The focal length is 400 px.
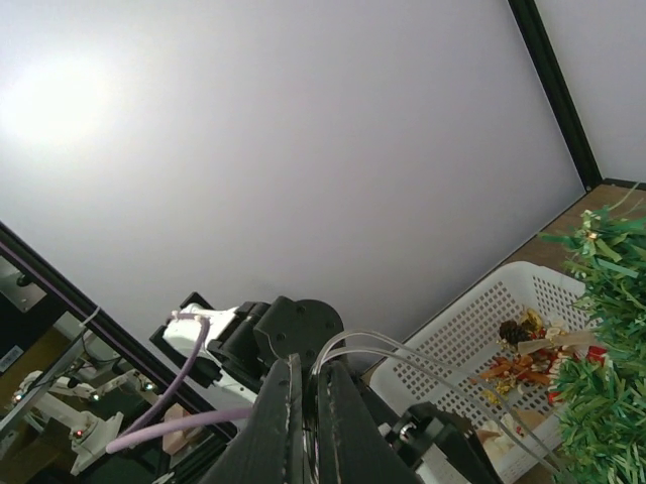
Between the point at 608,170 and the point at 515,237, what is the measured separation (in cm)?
24.7

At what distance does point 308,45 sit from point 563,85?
1.816 ft

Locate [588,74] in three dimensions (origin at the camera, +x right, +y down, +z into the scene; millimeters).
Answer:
(527, -330, 766)

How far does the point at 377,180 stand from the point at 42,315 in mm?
750

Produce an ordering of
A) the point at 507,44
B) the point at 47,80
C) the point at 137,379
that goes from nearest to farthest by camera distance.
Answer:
the point at 47,80, the point at 507,44, the point at 137,379

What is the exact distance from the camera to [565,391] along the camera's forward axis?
0.265 metres

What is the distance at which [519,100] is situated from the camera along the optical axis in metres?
0.847

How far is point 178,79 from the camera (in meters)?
0.669

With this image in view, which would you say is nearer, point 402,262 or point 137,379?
point 402,262

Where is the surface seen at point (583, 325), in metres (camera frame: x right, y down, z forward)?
(0.400, 0.127, 0.594)

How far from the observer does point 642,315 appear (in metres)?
0.168

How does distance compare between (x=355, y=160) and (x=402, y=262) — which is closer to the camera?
(x=355, y=160)

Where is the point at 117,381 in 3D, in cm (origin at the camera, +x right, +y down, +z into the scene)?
(-53.1, 36.5, 101.9)

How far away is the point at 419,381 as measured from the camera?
2.293 ft

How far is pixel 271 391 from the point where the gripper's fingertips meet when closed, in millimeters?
25

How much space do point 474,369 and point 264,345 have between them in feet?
1.708

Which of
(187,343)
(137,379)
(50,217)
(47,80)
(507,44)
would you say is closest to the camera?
(187,343)

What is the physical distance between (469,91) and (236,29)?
1.568 feet

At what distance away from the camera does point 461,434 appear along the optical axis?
27.8 centimetres

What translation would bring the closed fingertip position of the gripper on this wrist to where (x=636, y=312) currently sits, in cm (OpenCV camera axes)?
(13.6, -0.4, 7.5)

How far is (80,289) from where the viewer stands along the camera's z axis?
2.387ft

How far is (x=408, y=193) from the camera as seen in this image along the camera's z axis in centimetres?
84.1

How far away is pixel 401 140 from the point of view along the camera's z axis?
0.804 meters

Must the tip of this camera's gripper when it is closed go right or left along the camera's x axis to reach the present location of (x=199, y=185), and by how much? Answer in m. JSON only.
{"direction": "left", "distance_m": 0.226}

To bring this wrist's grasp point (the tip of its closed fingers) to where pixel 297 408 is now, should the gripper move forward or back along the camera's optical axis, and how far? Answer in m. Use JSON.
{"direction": "back", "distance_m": 0.028}

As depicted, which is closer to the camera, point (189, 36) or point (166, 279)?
point (189, 36)

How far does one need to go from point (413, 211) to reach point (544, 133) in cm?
35.7
